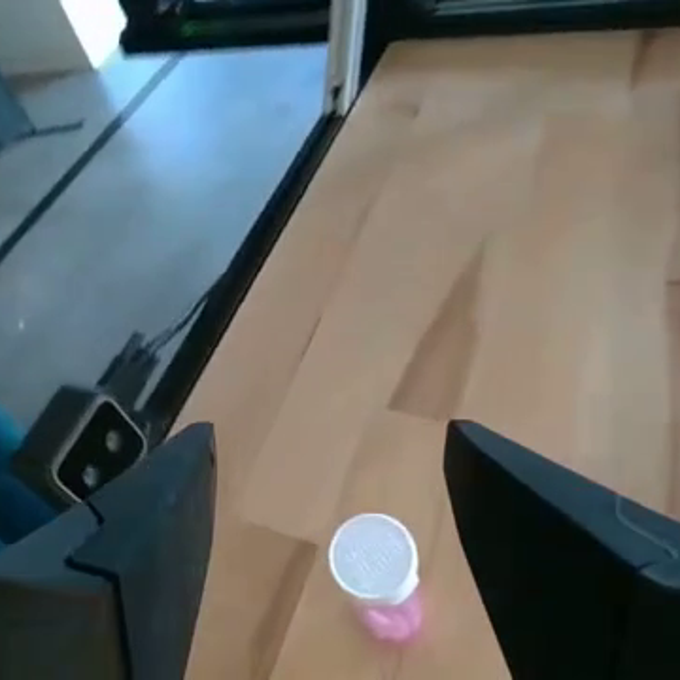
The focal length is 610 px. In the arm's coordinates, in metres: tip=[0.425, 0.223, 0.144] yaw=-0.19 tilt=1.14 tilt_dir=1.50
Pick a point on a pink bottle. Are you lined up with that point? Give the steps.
Pink bottle: pixel (378, 571)
Going straight down, the gripper lands at: (416, 675)
Offset right in the image ≈ -0.003 m
Offset up in the image ≈ 0.012 m
Image right, in the arm's axes = (cos(yaw), sin(yaw)) = (cos(-0.19), sin(-0.19)) = (0.982, -0.189)
Image up, in the arm's axes = (-sin(yaw), cos(yaw)) = (0.189, 0.982)
Move = offset right × image right + offset up × image up = -0.003 × (0.982, -0.189) + 0.012 × (0.189, 0.982) = (-0.001, 0.012) m
Goal = tip + move = (0.425, 0.223) + (-0.001, 0.012) = (0.424, 0.235) m
Distance to move = √((-0.001)² + 0.012²) = 0.012 m
Lined up (within 0.02 m)? 0.012 < 0.02, so yes
